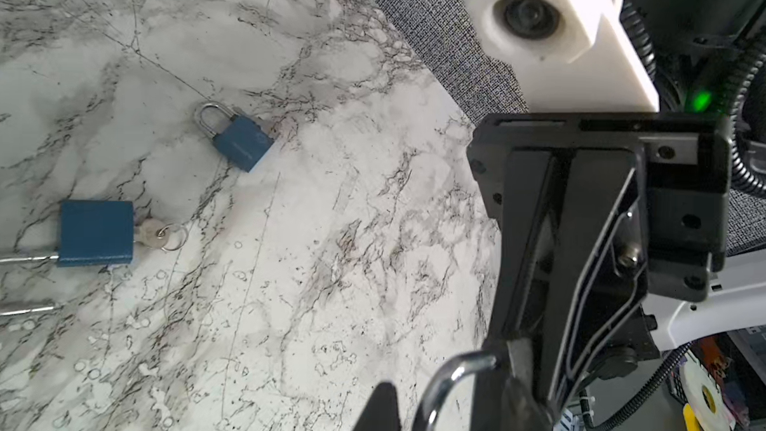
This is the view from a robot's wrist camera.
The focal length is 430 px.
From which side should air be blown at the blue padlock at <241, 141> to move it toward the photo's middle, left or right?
left
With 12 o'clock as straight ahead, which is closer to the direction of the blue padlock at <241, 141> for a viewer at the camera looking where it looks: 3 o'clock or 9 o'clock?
9 o'clock
